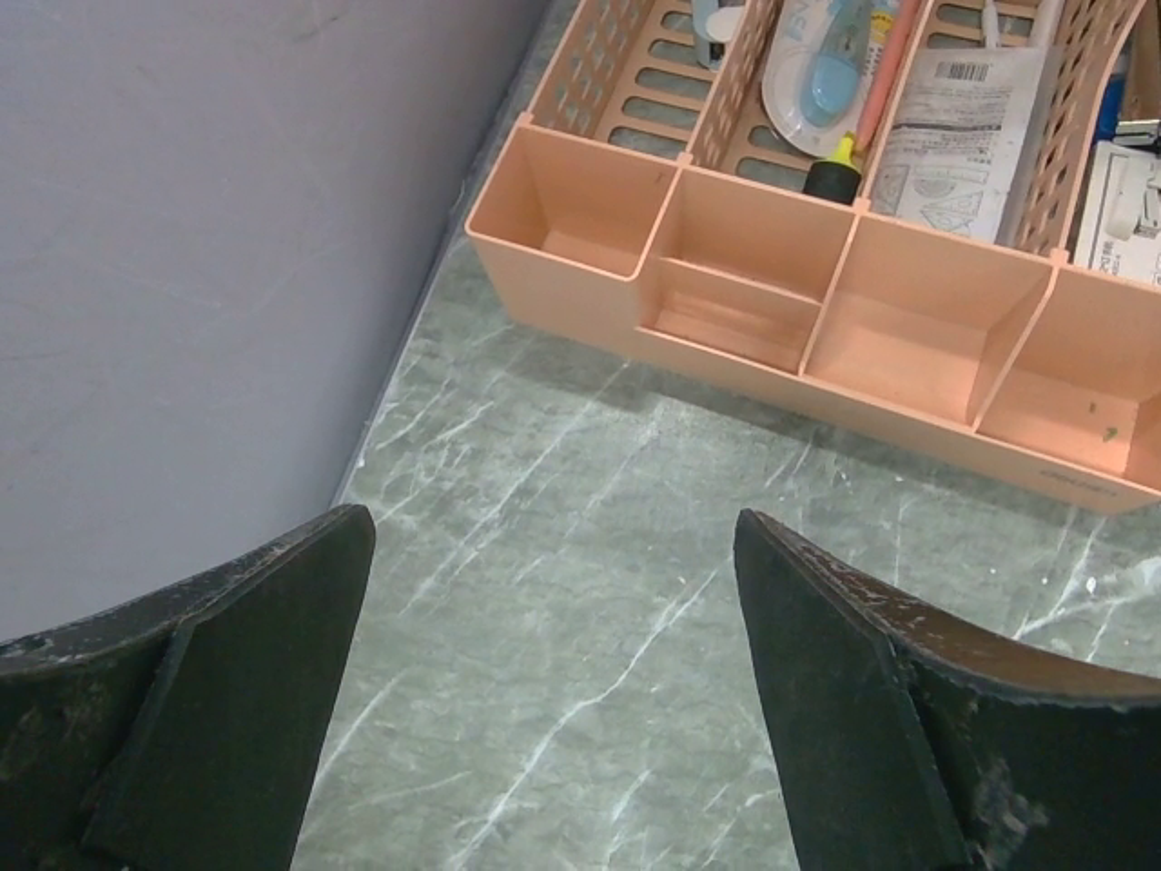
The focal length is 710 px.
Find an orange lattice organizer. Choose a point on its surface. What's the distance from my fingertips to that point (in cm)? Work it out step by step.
Where the fingertips would meet: pixel (584, 530), depth ≈ 14.9 cm
Orange lattice organizer: pixel (998, 362), depth ≈ 30.8 cm
Forward = object depth - fingertip depth = 30.8 - 14.9 = 15.9 cm
Right of the fingertips ≈ 18.3 cm
Down from the fingertips ≈ -5.3 cm
Total distance = sqrt(forward^2 + right^2 + down^2) = sqrt(15.9^2 + 18.3^2 + (-5.3)^2) = 24.8 cm
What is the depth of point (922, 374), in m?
0.34
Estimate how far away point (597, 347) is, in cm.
38.9
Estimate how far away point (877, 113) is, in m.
0.39
